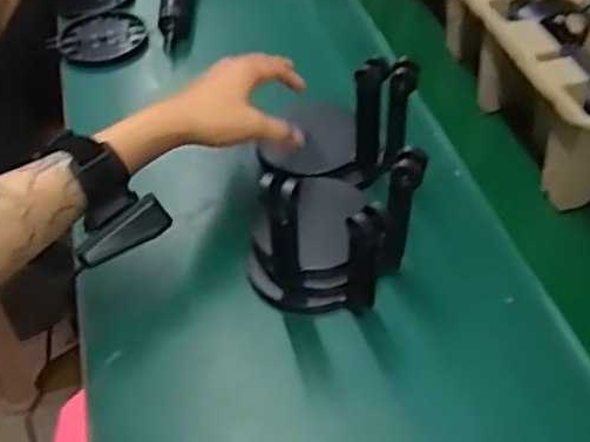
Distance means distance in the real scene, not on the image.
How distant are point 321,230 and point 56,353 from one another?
815 mm

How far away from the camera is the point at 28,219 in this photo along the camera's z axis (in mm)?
462

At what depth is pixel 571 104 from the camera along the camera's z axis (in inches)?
21.60

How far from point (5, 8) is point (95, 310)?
1.394ft

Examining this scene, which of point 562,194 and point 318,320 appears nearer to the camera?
point 318,320

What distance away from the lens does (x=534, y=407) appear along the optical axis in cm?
52.5

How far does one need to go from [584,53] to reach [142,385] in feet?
1.57

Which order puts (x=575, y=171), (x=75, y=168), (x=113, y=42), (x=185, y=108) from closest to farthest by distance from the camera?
(x=75, y=168), (x=185, y=108), (x=575, y=171), (x=113, y=42)

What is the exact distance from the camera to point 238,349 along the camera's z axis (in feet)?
1.76

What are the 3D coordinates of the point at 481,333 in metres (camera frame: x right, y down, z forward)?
(0.138, 0.084, 0.548)

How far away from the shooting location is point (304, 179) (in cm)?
61.7

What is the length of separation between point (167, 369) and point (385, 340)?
164 millimetres

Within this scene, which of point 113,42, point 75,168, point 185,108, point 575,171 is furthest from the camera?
point 113,42

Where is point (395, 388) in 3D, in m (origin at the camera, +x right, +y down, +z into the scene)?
(0.074, 0.123, 0.540)

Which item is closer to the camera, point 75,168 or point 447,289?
point 75,168

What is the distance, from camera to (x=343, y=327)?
21.70 inches

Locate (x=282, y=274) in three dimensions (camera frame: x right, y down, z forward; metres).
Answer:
(-0.010, 0.041, 0.553)

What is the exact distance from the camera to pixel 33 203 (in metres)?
0.46

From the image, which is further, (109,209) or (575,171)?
(575,171)

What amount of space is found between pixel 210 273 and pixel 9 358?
75.6cm

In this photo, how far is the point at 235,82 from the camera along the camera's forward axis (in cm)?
55.9

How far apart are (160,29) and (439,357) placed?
1.552ft

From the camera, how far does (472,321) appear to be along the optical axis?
0.55m
